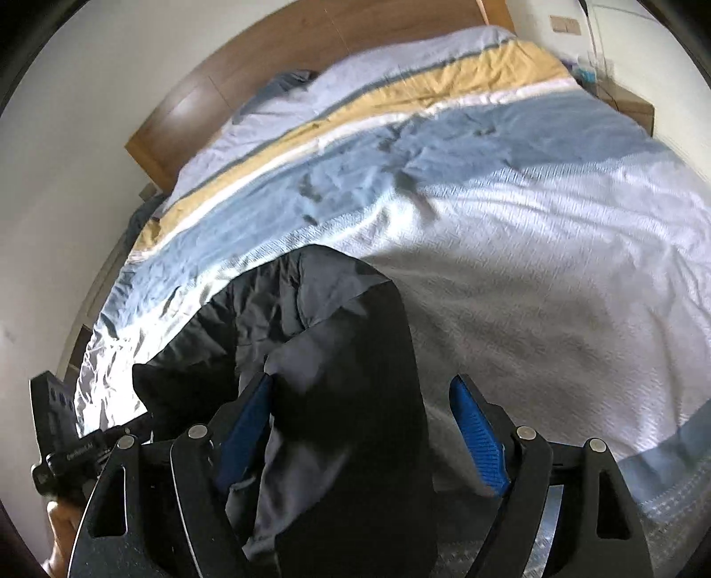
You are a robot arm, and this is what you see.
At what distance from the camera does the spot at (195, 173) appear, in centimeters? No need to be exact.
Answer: 83
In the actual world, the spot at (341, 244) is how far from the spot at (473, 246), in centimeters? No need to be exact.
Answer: 15
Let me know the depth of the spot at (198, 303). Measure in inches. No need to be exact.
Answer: 16
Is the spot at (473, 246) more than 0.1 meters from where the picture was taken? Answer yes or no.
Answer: Yes.
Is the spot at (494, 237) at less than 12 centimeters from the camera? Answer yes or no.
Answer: No.
